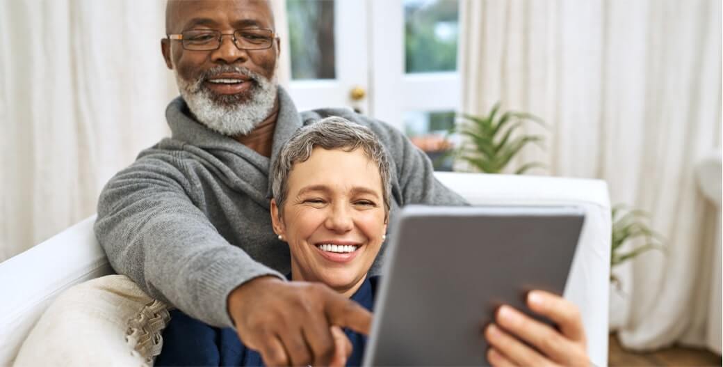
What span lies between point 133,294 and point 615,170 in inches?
78.9

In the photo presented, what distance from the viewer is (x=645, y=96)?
101 inches

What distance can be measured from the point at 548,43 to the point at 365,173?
1548mm

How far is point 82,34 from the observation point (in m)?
2.12

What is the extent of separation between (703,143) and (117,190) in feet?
6.76

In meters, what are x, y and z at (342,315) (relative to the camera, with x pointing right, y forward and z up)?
(-0.02, 0.75, -0.14)

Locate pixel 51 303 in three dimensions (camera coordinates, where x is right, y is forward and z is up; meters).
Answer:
(-0.53, 1.17, -0.20)

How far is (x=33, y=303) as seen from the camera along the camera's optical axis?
113 centimetres

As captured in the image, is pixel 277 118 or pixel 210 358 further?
pixel 277 118

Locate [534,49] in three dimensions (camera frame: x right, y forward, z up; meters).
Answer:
(0.65, 2.58, 0.51)

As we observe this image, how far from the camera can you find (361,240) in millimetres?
1249

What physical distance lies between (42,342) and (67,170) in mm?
1260

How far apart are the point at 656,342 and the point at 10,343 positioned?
2357 millimetres

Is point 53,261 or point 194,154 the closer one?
point 53,261

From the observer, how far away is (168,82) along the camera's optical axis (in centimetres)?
229

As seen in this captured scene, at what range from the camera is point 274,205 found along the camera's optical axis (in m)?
1.36

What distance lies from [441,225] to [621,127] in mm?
2147

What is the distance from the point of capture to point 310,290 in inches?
30.1

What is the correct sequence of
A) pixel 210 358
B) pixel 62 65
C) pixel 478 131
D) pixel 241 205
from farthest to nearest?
1. pixel 478 131
2. pixel 62 65
3. pixel 241 205
4. pixel 210 358

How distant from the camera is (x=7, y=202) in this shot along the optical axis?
2.07 metres

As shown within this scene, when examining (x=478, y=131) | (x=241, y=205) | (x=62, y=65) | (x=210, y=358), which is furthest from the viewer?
(x=478, y=131)

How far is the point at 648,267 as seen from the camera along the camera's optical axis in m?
2.68

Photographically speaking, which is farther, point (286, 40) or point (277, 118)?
point (286, 40)
